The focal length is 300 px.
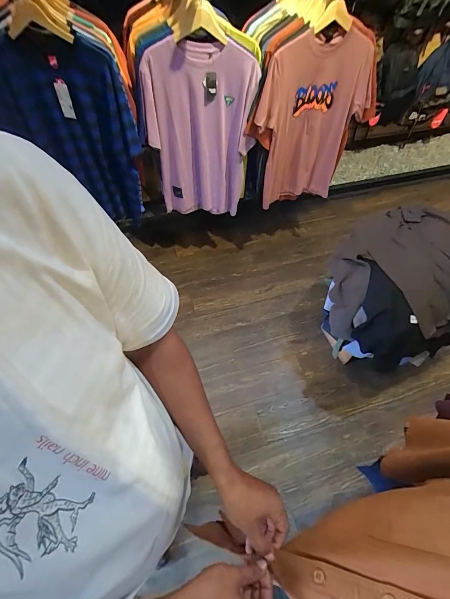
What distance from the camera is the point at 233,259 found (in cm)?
191.6

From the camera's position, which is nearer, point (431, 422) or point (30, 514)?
point (30, 514)

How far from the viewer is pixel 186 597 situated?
1.197 ft

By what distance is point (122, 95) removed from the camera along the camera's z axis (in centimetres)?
120.4

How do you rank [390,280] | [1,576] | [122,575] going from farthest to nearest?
[390,280]
[122,575]
[1,576]

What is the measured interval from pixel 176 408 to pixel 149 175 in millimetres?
1565

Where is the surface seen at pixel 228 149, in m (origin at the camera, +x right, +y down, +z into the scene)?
(0.017, -0.710, 1.423)

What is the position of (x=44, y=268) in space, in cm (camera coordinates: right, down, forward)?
(-14.3, -2.4, 23.7)

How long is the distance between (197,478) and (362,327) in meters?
0.888

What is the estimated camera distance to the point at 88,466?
0.887 feet

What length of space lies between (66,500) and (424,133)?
114.01 inches

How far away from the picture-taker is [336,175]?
206.4 centimetres

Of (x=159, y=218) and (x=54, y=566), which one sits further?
(x=159, y=218)

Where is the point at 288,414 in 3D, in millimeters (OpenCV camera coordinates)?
(296, 536, 1401)

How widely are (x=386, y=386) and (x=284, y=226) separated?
1.203 metres

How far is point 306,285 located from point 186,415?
4.847 ft

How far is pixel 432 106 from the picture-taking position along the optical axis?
1.938m

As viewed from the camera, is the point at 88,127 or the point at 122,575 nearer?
the point at 122,575

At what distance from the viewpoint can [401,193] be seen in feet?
7.438

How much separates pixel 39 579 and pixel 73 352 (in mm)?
173

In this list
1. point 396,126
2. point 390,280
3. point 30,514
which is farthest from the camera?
point 396,126

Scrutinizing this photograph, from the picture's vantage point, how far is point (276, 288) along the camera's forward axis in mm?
1787

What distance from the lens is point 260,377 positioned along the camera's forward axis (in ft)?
4.951
